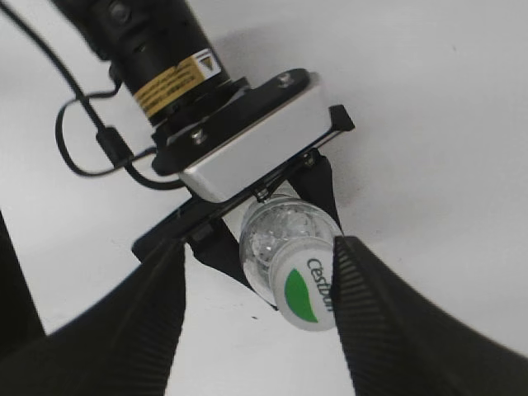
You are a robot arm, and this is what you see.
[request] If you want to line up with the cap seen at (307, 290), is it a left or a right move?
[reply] Right
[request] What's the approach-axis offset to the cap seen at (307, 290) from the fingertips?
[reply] 1.8 centimeters
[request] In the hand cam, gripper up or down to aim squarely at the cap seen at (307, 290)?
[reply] Down
